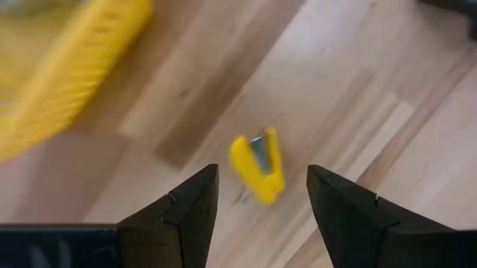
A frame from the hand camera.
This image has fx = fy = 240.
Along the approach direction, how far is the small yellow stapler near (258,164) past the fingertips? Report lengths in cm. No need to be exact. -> 3 centimetres
